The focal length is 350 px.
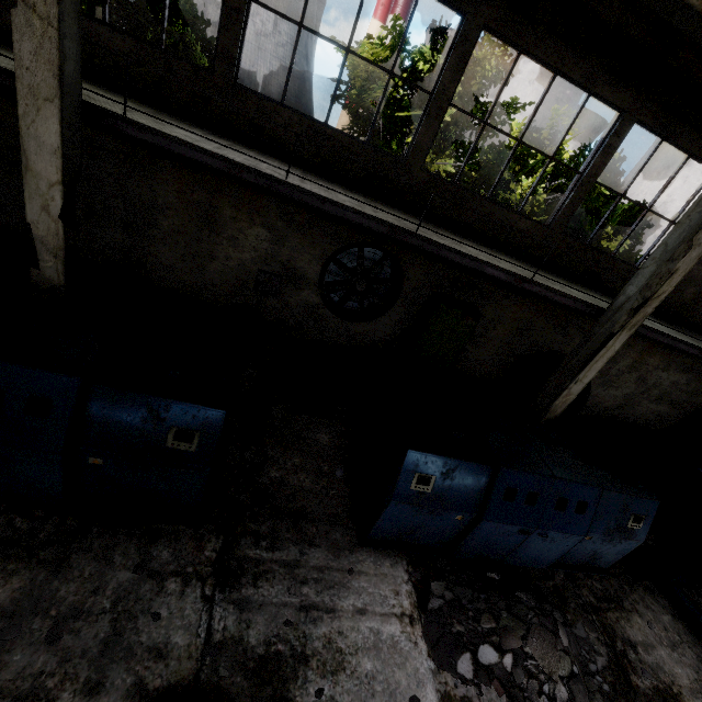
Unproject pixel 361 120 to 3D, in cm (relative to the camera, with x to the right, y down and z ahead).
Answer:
(43, -943, 1433)

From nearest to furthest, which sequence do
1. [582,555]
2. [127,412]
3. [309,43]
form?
[127,412], [582,555], [309,43]

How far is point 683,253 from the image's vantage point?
246 inches

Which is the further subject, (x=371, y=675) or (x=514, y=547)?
(x=514, y=547)

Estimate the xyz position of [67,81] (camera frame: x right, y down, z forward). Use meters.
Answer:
(-3.48, -3.31, 4.31)

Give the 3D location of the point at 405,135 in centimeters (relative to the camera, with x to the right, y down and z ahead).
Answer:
(195, -774, 1260)

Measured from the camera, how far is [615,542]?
6270 mm

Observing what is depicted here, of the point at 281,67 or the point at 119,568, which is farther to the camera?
the point at 281,67

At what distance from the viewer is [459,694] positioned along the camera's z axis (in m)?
4.25

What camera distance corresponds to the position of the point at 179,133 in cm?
537

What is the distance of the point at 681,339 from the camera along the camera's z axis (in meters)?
7.93

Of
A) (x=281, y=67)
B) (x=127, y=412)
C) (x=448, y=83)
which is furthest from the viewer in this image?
(x=281, y=67)

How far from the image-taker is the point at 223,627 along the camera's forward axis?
3.94 meters

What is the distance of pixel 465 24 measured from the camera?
21.6 feet

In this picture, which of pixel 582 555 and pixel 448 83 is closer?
pixel 582 555

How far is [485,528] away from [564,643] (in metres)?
1.66

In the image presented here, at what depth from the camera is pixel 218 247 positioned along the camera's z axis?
27.2 ft

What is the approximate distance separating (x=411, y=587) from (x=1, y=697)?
446cm

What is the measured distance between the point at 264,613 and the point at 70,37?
7229mm

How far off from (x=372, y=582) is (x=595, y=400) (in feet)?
36.6

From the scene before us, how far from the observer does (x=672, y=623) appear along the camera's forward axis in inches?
252

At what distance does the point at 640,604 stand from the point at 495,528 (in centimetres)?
379

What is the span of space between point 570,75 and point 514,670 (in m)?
10.4
